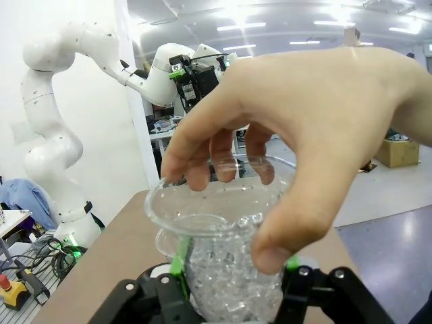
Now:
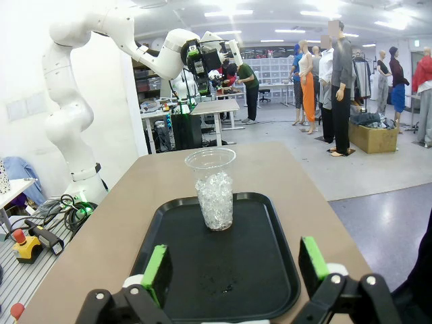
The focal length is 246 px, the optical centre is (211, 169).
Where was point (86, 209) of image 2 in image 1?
[75, 254]
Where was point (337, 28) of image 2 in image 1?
[354, 37]
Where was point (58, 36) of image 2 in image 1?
[31, 60]
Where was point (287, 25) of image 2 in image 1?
[301, 37]
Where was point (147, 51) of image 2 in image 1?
[135, 72]
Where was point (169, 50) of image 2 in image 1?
[158, 71]
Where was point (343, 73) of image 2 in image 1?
hidden
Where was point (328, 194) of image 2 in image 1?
[352, 216]
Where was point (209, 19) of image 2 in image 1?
[222, 34]
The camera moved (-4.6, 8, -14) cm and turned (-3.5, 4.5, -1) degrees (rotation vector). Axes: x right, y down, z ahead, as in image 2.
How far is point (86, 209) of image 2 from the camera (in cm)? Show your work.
Match in image 1: (75, 254)
Lens distortion: too large to triangulate
Depth ~ 79.3 cm
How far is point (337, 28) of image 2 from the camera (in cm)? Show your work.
Match in image 1: (354, 37)
Lens distortion: too large to triangulate
Depth ~ 238.8 cm
